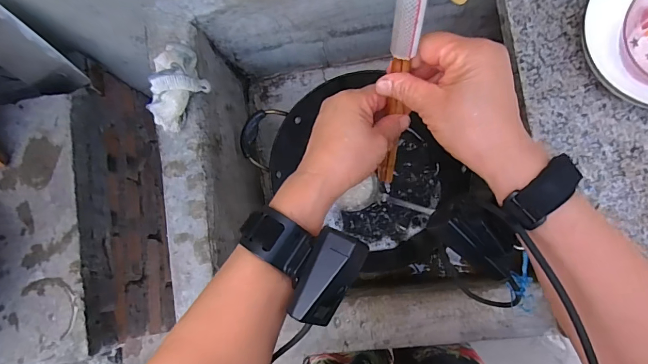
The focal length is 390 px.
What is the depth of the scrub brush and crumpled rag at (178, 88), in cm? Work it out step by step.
Opposite edges: (175, 44), (175, 132)
Physical size ≈ 12.2 cm
Size in the image = 132 − 44 = 88 px
Distance from the camera = focal length × physical size / size in the image = 390 × 12.2 / 88 = 54.1 cm
